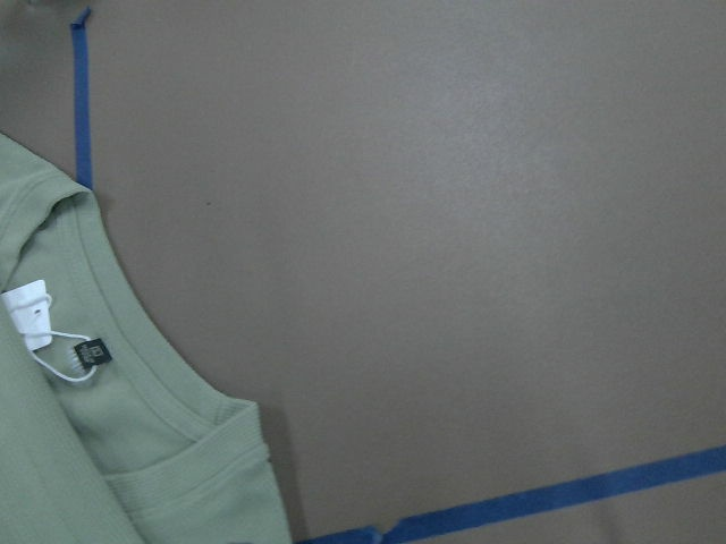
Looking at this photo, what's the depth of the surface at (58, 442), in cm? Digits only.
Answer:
26.2
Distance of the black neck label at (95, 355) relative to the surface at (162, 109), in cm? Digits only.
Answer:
15.4
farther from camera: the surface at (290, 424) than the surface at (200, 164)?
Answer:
No.
